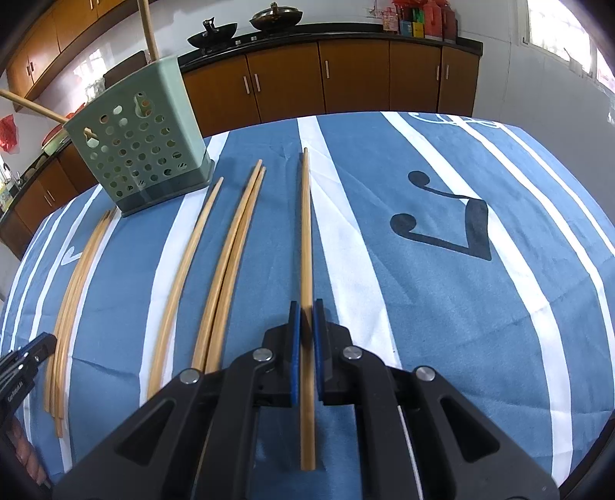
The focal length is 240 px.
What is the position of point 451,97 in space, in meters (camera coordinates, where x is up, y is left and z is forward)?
(1.067, -1.008, 1.153)

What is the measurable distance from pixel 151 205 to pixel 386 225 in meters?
0.245

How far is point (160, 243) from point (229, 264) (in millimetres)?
85

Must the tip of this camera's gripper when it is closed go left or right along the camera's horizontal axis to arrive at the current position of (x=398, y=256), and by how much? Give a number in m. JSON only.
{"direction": "right", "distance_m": 0.060}

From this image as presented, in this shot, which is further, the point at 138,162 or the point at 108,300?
the point at 138,162

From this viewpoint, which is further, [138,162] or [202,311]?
[138,162]

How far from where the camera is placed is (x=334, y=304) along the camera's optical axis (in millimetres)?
133

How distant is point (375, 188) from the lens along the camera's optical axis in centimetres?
19.5

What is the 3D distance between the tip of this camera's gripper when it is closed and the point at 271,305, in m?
0.023

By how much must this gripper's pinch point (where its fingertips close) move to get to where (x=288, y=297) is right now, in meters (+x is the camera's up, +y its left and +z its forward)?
(0.008, 0.012, 0.010)

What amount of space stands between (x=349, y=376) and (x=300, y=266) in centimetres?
8.9

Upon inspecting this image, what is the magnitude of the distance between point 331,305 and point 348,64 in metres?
1.387

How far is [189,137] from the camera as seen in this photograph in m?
0.189

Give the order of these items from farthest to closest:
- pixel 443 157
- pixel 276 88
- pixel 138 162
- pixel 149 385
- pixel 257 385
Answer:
1. pixel 276 88
2. pixel 443 157
3. pixel 138 162
4. pixel 149 385
5. pixel 257 385

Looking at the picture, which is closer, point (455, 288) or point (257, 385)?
point (257, 385)

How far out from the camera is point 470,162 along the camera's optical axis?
21.6 cm

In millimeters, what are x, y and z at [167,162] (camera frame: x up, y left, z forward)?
(89, 139, 195)

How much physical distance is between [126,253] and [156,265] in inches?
2.19

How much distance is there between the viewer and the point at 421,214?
170 millimetres

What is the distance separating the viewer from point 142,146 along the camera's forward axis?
172 mm

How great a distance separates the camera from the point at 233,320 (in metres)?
0.133

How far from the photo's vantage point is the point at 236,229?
176mm

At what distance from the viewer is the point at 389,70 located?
102.7 centimetres

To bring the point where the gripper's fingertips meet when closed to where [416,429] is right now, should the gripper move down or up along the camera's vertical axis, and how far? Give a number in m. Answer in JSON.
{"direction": "down", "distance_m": 0.018}

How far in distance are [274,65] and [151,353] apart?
1337mm

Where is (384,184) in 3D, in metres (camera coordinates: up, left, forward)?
(0.060, -0.070, 0.197)

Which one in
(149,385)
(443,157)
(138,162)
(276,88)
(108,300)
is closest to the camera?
(149,385)
